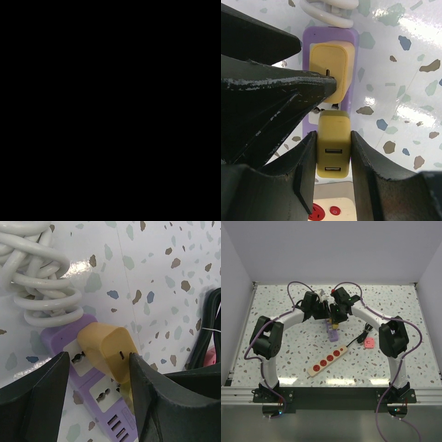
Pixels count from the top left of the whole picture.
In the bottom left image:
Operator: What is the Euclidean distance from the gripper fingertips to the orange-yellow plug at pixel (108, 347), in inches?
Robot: Distance is 0.5 inches.
